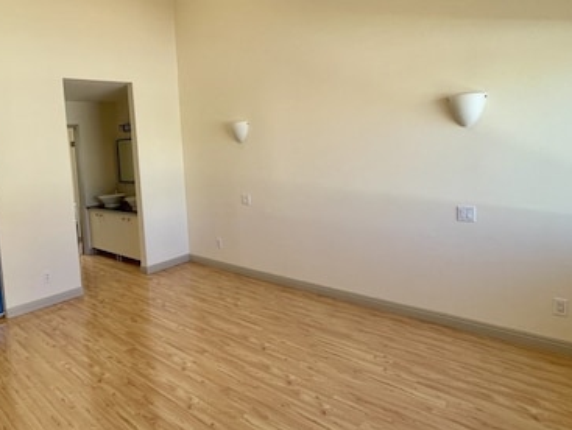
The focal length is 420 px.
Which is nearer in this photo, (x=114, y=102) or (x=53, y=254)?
(x=53, y=254)

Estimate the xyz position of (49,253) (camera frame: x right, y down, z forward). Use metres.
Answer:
(-2.53, 0.41, 4.11)

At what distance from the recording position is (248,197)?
5.00 meters

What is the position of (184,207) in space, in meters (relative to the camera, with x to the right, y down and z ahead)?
(-1.43, -0.10, 5.65)

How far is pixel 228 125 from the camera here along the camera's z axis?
4957mm

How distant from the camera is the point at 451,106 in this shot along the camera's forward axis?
11.8 feet

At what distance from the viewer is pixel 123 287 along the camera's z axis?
480 cm

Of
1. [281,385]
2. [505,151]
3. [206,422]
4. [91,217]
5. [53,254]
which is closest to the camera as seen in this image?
[206,422]

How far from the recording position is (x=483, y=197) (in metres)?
3.67

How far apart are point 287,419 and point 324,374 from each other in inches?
23.0

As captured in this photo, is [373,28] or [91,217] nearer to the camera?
[373,28]

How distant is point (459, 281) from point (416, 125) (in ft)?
4.42

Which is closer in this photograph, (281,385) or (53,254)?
(281,385)

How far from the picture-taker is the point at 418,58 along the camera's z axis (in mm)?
3710

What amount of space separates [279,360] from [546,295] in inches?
79.2

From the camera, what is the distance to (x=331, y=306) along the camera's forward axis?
14.4 feet

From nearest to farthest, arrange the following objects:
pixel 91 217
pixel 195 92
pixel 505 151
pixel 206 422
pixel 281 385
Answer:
pixel 206 422 → pixel 281 385 → pixel 505 151 → pixel 195 92 → pixel 91 217

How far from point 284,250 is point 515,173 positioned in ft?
7.45

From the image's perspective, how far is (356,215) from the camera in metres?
4.28

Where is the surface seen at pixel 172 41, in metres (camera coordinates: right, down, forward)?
(-1.50, -2.27, 5.16)

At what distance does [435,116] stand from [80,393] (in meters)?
3.44

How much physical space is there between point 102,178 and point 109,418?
4.79m

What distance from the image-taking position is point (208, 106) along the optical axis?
510cm
